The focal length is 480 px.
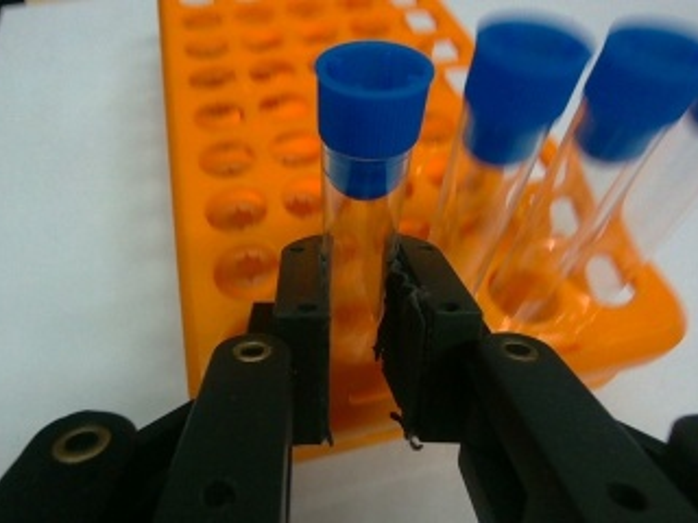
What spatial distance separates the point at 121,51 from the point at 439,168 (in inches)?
8.68

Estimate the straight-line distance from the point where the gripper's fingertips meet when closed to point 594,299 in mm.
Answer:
62

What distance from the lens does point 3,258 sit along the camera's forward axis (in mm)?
179

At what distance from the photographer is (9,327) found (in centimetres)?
16.2

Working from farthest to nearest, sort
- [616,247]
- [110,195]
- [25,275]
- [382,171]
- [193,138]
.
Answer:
[110,195] > [25,275] > [193,138] > [616,247] > [382,171]

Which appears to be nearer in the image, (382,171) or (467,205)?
(382,171)

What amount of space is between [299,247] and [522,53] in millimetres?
54

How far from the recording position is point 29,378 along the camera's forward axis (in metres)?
0.152

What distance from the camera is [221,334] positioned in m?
0.100

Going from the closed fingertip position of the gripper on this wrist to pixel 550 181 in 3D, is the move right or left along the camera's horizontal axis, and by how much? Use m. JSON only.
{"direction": "right", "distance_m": 0.041}

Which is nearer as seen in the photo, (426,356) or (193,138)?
(426,356)

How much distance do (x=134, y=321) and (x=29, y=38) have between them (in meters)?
0.223

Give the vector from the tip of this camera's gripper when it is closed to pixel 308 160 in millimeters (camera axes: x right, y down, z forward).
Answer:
(-14, -41, 40)

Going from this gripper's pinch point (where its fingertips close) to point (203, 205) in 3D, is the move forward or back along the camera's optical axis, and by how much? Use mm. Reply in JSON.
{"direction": "forward", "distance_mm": 24}

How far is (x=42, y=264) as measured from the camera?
179mm

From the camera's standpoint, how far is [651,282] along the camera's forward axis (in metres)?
0.130

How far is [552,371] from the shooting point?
2.77 inches

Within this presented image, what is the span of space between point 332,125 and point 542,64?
3.2 centimetres

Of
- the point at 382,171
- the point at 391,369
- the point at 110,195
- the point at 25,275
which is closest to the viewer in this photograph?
the point at 382,171

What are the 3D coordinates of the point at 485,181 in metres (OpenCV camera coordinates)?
(0.024, -0.014, 0.085)

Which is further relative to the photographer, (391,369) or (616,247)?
(616,247)

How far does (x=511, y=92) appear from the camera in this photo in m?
0.070

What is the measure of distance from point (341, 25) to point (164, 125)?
0.099m

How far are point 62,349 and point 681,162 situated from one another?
0.184 m

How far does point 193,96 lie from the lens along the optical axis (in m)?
0.168

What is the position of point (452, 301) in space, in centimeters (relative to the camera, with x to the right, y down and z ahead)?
(1.7, 0.7, 7.8)

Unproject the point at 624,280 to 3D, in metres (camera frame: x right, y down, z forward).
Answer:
(0.071, 0.005, 0.128)
